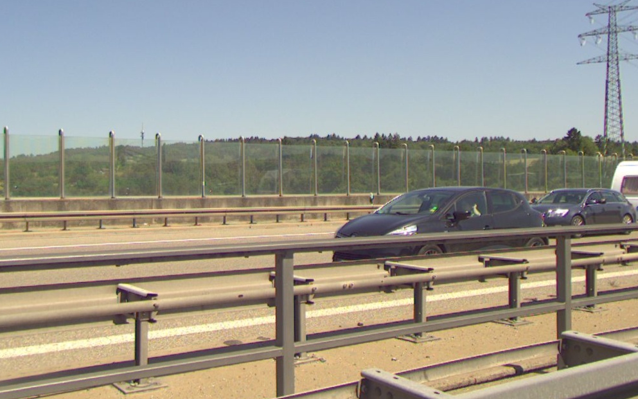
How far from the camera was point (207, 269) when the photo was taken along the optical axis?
1090 cm

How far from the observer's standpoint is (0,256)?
12659 millimetres

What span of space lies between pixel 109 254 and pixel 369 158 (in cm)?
2100

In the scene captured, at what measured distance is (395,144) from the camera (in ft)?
110

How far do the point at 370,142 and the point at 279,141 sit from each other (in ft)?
19.4

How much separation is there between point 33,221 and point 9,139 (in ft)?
9.74

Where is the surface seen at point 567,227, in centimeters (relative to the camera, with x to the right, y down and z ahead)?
(169, 18, 474)

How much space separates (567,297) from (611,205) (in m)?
15.1

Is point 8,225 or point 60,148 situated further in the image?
point 60,148

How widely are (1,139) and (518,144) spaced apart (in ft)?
98.7

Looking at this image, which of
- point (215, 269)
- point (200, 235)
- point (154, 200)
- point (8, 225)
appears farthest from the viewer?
point (154, 200)

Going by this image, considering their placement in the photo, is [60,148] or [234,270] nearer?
[234,270]

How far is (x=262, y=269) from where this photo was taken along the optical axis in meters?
10.9

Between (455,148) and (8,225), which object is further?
(455,148)

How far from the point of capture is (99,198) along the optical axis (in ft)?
76.1

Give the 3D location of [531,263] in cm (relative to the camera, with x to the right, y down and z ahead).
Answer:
(206, 60, 675)

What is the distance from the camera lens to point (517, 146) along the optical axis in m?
40.4

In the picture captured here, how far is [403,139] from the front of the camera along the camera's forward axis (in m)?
33.8

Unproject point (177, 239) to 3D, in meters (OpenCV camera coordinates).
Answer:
(-3.84, 1.06, 16.82)

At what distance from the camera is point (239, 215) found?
27.2 metres

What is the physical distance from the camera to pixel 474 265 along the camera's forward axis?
245 inches

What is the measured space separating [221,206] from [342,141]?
8.50 m

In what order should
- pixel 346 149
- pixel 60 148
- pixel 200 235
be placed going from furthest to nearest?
pixel 346 149 > pixel 60 148 > pixel 200 235
